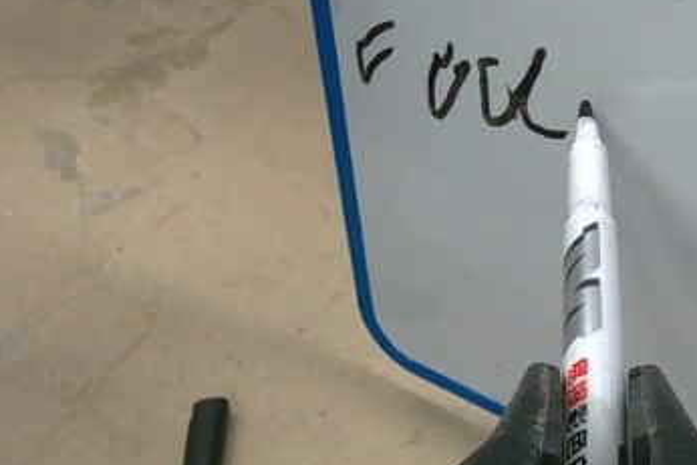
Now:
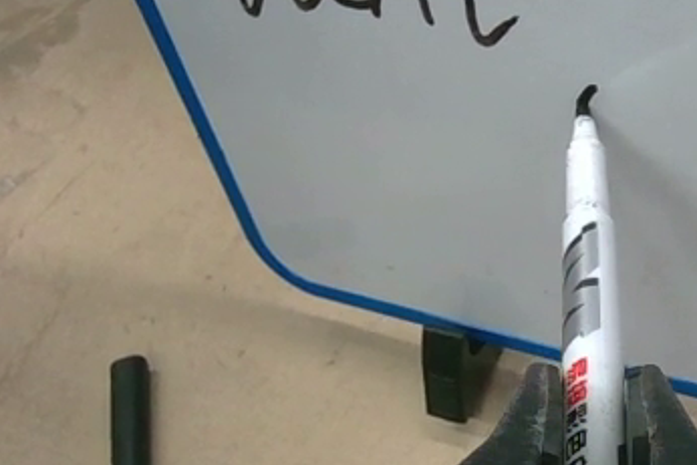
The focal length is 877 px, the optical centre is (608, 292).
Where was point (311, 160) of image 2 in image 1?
[452, 254]
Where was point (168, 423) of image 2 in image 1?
out of view
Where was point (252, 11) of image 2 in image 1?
[438, 113]
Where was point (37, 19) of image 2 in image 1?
[167, 39]
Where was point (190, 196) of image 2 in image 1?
[294, 243]
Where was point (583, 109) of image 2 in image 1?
moved
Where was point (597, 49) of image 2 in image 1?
out of view
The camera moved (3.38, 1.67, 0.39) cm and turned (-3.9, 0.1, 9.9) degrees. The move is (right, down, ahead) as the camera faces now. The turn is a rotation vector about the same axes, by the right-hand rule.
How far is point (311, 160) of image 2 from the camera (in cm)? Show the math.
Same point in image 1: (452, 254)
Lens distortion: small
Without the rotation = (452, 254) rotated by (3.9, -0.1, -9.9) degrees = (440, 222)
Disparity in x = 440 − 311 = 129 px
Pixels from centre = 440 − 608 = -168 px
Depth = (focal length × move right − pixels from centre × move ahead) / disparity = (877 × 3.38 − (-168) × 0.39) / 129 = (2964.26 − (-65.52)) / 129 = 3029.78 / 129 = 23.5 cm
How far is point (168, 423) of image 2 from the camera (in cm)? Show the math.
Same point in image 1: out of view, so can't triangulate
Depth by eye ≈ 29.1 cm
